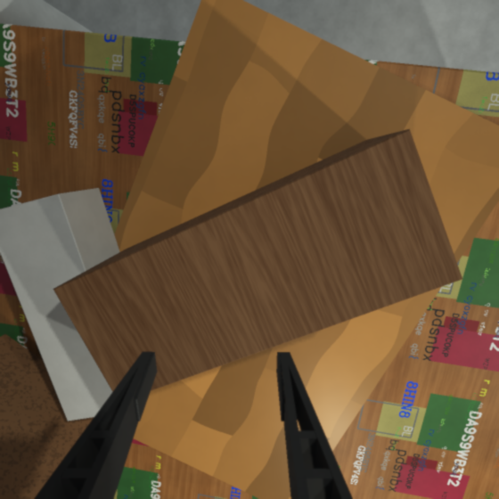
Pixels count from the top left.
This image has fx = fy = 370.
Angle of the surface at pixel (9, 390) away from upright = 0°
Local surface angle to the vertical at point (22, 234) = 90°
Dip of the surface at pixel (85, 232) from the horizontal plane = 90°
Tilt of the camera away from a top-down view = 15°
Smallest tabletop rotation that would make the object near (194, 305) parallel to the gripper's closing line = 25°
